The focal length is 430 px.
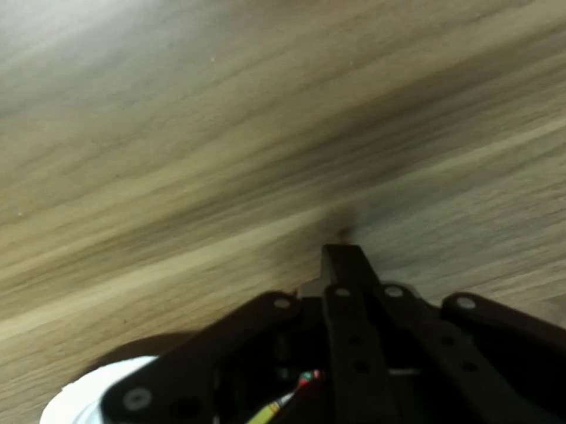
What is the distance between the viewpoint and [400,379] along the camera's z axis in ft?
0.312

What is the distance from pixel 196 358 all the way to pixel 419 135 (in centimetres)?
10.8

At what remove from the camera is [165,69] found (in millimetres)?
147

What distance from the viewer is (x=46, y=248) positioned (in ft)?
0.628

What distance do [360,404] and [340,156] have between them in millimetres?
101

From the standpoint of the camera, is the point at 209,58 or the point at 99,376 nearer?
the point at 209,58

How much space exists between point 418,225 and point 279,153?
0.063 metres

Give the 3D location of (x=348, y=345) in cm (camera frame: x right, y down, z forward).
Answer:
(1.4, 2.9, 9.6)

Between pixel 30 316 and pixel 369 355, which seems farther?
pixel 30 316

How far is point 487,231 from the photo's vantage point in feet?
0.571

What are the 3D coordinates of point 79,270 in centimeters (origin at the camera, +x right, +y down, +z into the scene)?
(-9.5, 2.7, 19.7)

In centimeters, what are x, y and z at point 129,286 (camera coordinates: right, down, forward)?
(-7.2, 3.5, 20.0)

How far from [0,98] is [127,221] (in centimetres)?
6.5

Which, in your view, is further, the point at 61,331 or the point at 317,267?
the point at 61,331

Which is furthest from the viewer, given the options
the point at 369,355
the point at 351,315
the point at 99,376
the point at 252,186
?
the point at 99,376

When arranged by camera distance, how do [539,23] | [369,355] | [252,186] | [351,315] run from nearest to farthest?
[369,355]
[351,315]
[539,23]
[252,186]

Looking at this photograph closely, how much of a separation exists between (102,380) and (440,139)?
185 mm

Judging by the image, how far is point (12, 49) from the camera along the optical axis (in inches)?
5.74

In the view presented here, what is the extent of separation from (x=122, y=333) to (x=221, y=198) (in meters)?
0.099

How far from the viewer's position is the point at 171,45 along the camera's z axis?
14.3 cm

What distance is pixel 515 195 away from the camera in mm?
166

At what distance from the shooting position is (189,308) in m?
0.206

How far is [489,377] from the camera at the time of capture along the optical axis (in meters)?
0.087
